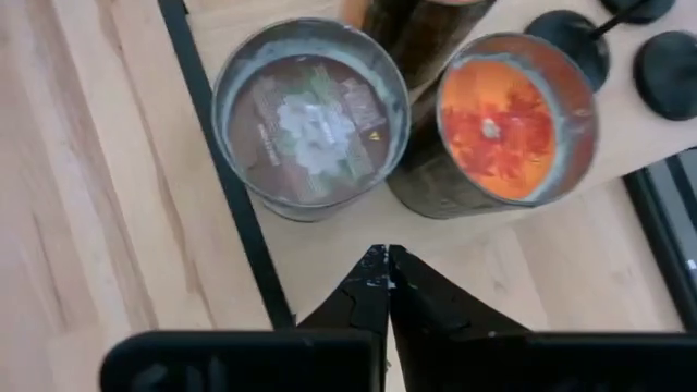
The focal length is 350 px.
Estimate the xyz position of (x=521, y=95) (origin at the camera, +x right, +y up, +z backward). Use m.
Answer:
(0.083, 0.051, -0.171)

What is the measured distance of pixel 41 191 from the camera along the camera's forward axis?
326mm

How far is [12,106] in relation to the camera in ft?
1.083

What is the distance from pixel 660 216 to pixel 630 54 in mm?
240

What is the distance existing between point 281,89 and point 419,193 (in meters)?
0.092

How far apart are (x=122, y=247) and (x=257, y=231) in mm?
230

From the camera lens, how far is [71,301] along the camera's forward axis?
31.9cm

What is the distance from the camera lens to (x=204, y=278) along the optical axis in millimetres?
340

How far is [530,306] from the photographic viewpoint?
0.388 meters

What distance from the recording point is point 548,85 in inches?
6.69

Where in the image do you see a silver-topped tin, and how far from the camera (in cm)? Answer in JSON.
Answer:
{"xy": [310, 114], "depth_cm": 14.6}

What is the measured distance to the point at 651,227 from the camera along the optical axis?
41.1cm

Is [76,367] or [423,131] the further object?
[76,367]

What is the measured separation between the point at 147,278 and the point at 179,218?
63 mm

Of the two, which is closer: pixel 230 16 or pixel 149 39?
pixel 230 16

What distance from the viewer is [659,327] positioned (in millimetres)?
410

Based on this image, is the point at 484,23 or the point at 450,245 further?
the point at 484,23

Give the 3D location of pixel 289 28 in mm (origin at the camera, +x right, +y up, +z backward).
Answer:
(-24, 67, -137)
